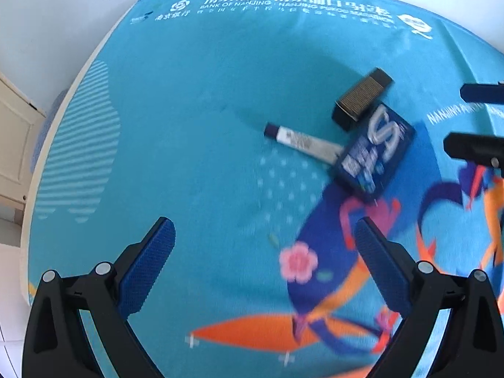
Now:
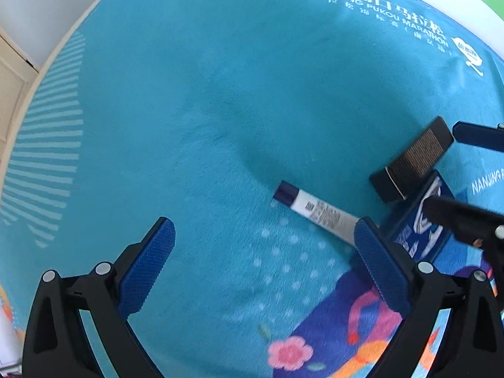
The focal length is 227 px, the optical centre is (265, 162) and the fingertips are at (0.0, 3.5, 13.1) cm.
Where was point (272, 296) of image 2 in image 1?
[274, 206]
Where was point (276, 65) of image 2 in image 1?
[256, 59]
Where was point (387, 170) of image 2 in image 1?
[338, 104]
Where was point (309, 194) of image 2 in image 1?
[286, 128]
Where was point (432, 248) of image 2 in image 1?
[393, 153]
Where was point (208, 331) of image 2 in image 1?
[227, 249]
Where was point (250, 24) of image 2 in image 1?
[235, 37]
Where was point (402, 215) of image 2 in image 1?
[357, 130]
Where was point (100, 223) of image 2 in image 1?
[138, 183]
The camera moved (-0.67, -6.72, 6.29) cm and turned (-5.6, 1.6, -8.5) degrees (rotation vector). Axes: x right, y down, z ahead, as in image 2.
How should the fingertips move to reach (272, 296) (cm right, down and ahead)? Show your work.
In image 1: (274, 206)
Lens distortion: too large to triangulate
Depth by eye ≈ 12.8 cm
Right of the camera ≈ 0.4 cm
Down from the camera ≈ 8.6 cm
Offset = (right, down, depth) − fingertips = (0.4, 8.6, 12.8) − (0.0, 3.5, 13.1) = (0.4, 5.1, -0.3) cm
If I closed now, would that point be between the fingertips? no
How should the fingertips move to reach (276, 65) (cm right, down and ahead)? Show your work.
In image 1: (256, 59)
Lens distortion: too large to triangulate
Depth by eye ≈ 17.4 cm
Right of the camera ≈ 0.8 cm
Down from the camera ≈ -8.0 cm
Offset = (right, down, depth) − fingertips = (0.8, -8.0, 17.4) − (0.0, 3.5, 13.1) = (0.8, -11.5, 4.3) cm
If I closed now, would that point be between the fingertips? no
